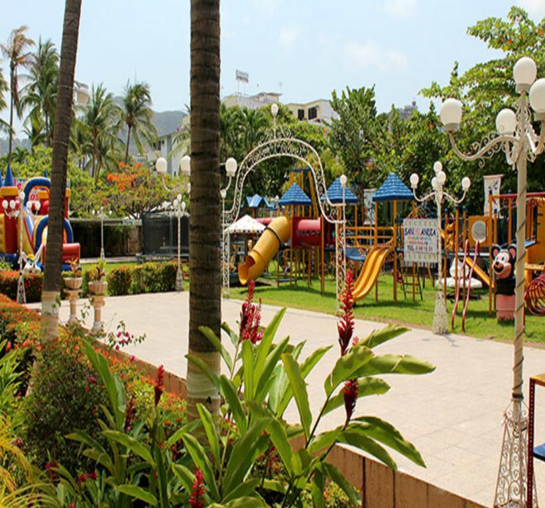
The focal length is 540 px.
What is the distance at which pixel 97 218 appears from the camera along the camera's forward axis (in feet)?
120

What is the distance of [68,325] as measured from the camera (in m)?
5.65

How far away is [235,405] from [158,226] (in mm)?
21017

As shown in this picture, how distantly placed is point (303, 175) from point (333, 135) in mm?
8566

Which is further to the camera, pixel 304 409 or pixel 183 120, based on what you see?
pixel 183 120

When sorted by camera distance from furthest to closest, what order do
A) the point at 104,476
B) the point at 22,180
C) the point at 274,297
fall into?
1. the point at 22,180
2. the point at 274,297
3. the point at 104,476

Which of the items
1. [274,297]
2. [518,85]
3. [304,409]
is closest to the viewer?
[304,409]

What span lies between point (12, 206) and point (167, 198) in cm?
1808

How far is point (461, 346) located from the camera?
8.21 metres

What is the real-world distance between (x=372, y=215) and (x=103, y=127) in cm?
2871

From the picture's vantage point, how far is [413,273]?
13.0 m

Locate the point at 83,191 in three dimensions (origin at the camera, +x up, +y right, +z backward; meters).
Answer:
(4.26, -12.89, -36.78)

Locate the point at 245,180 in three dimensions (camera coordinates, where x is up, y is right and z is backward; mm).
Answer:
(4498, -1655, -33185)

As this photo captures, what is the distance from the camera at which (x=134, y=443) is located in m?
2.09

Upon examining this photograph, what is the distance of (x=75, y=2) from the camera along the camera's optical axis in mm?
6002

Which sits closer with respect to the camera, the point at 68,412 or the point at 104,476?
the point at 104,476

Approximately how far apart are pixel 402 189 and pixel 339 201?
149 inches

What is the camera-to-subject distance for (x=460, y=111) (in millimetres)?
4929

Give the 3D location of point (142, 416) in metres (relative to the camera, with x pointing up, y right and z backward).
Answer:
(-0.93, -0.75, -3.09)

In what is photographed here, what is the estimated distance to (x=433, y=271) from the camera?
20.2 meters

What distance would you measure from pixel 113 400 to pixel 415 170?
22.5 m

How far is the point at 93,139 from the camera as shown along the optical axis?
4578 cm

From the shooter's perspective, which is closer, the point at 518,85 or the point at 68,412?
the point at 68,412
